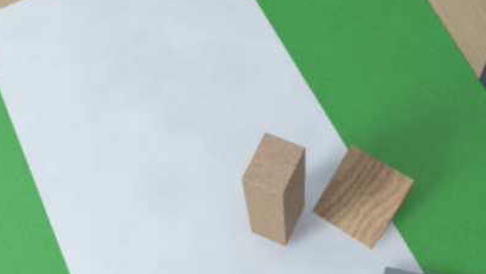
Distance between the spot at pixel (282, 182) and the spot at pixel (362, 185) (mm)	135 millimetres
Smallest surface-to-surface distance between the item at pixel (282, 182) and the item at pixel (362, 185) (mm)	8 millimetres
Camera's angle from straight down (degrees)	27 deg
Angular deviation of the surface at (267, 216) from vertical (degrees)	0 deg
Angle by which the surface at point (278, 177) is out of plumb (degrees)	90 deg
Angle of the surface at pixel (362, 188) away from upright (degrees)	63 deg
